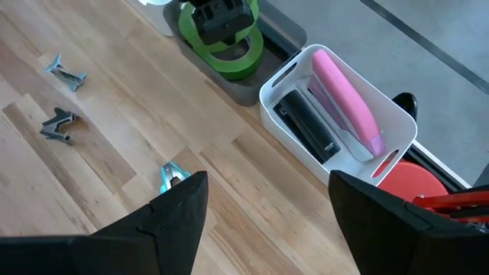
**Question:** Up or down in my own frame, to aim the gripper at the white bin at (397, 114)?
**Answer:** It's down in the gripper's frame.

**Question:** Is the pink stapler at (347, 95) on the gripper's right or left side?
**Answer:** The answer is right.

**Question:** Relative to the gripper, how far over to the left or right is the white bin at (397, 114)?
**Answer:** 19.8cm to the right.

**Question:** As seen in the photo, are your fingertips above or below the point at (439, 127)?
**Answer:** The fingertips appear below the point at (439, 127) in the photo.

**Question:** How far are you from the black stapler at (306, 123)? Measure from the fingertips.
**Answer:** That's about 27.5cm.

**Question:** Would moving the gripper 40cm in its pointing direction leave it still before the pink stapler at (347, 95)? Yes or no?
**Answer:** No

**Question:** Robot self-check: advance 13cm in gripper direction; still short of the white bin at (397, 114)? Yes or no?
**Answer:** Yes

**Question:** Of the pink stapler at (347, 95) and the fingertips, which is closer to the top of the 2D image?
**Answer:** The pink stapler at (347, 95) is nearer the top of the 2D image than the fingertips.

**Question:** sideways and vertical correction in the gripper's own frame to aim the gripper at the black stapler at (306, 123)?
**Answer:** You'd move 7.4cm to the right and 5.4cm down.

